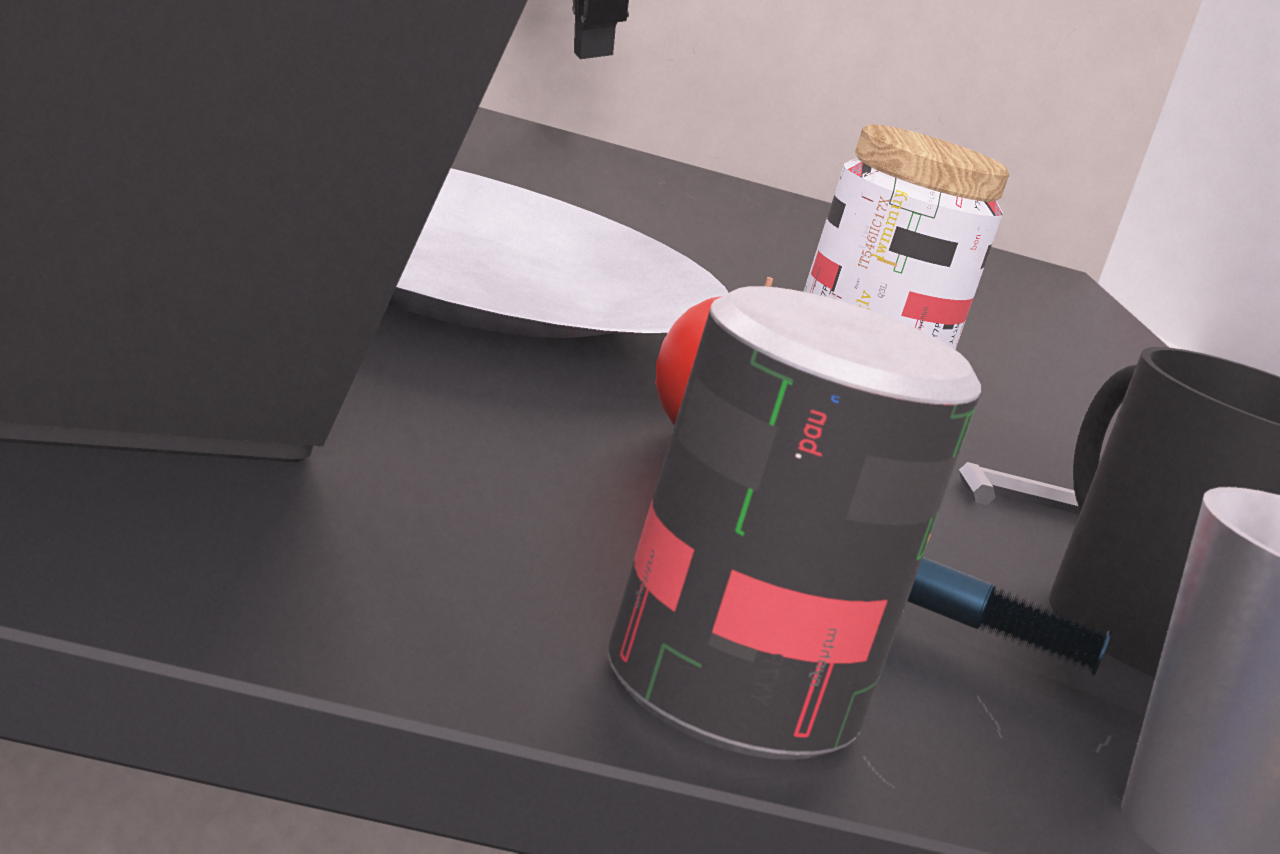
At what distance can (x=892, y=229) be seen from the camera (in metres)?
0.808

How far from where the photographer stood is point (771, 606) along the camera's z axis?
1.513ft

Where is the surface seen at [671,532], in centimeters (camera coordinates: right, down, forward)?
(0.8, 2.8, 47.5)

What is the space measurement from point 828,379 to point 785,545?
4.4cm

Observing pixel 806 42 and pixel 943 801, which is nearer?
pixel 943 801

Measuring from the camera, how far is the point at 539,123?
4.336 feet

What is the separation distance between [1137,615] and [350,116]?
31.3 cm

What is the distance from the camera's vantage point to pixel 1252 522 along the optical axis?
0.511m

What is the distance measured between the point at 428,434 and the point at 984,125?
800mm

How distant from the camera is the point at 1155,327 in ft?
18.478

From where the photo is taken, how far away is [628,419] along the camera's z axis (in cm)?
72.1

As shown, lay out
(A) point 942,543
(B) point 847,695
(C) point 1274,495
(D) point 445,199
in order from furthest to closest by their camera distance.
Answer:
(D) point 445,199
(A) point 942,543
(C) point 1274,495
(B) point 847,695

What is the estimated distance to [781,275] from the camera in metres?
1.059

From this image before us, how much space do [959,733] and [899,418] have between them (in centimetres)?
12.6

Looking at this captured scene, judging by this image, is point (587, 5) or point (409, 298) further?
point (587, 5)

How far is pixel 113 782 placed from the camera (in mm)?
1482

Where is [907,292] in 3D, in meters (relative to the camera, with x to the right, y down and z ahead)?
(0.120, -0.060, 0.814)
